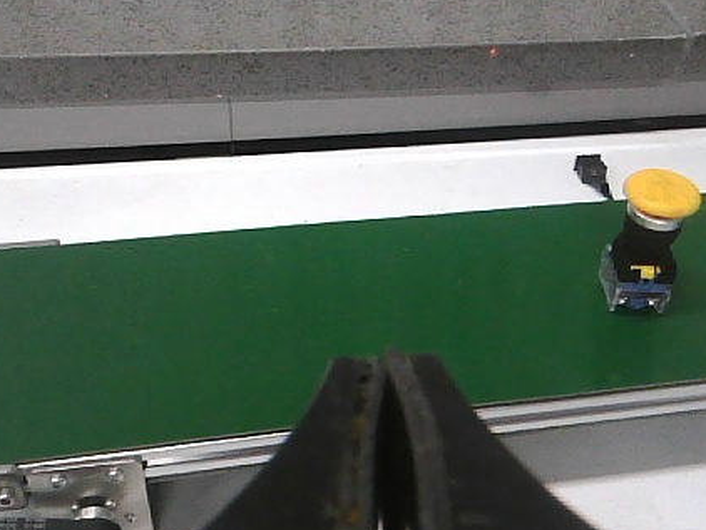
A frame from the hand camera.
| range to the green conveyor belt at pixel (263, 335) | 43.4 centimetres |
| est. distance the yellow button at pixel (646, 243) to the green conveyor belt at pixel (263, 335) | 20.3 centimetres |
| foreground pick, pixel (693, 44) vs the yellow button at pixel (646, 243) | The yellow button at pixel (646, 243) |
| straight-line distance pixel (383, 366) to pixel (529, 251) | 38.5 centimetres |
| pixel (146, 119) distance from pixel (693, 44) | 44.6 centimetres |
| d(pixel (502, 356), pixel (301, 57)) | 30.8 centimetres |
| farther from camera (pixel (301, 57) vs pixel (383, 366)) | Pixel (301, 57) |
